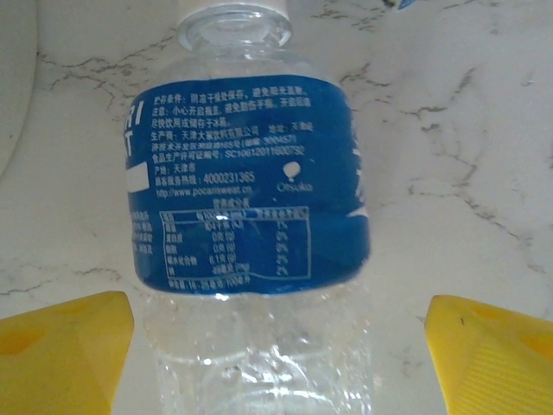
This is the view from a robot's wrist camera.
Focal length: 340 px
- Quick one: fingertip distance to the bottle at pixel column 244, row 183?
a. 2.4 centimeters b. 1.3 centimeters c. 4.3 centimeters d. 7.9 centimeters
- c. 4.3 centimeters
